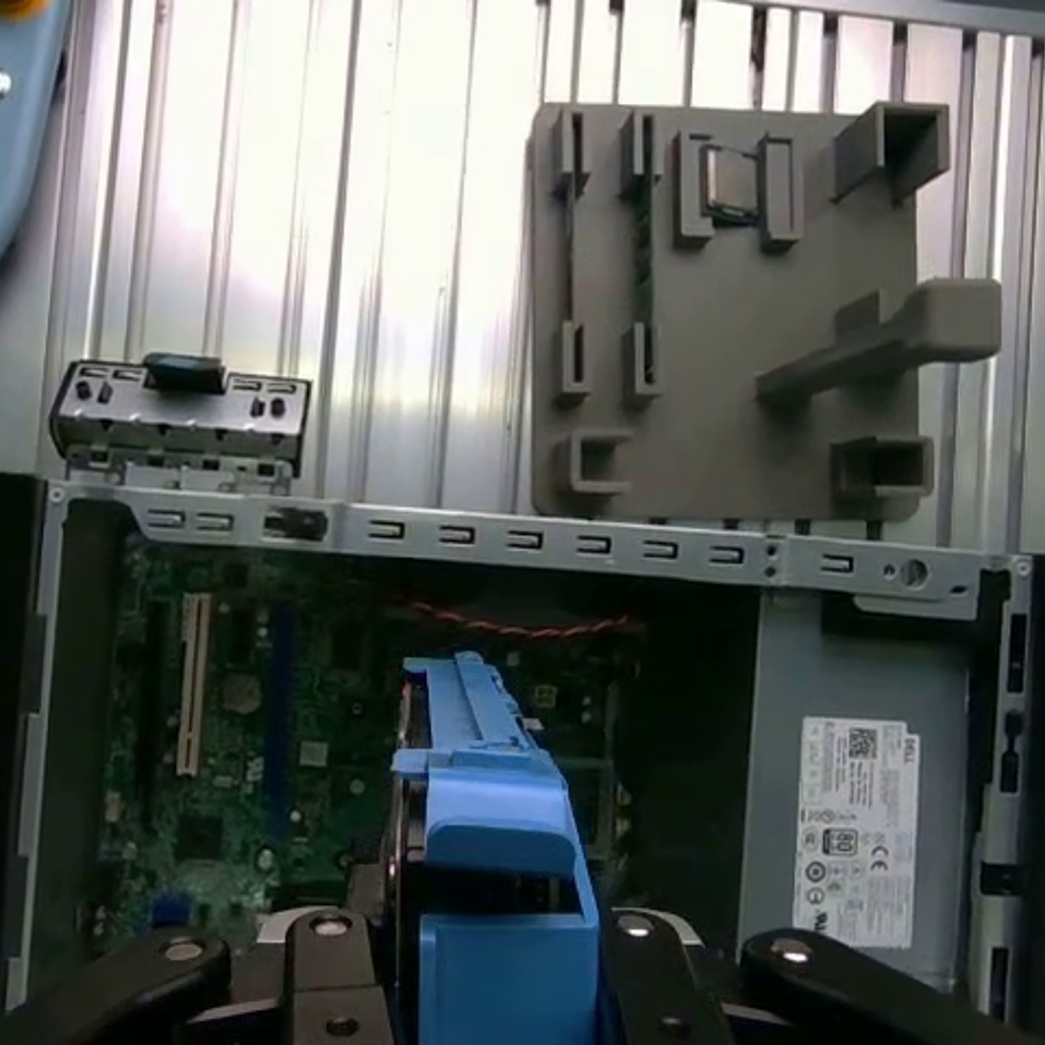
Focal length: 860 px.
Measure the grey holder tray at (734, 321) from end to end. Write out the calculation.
True span ≈ 20.4 cm
Edge pixels: (535, 314), (999, 311)
Span in pixels = √((999 - 535)² + (314 - 311)²) = 464 px
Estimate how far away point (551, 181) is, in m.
0.446
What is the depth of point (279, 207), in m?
0.447
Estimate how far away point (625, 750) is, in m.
0.415
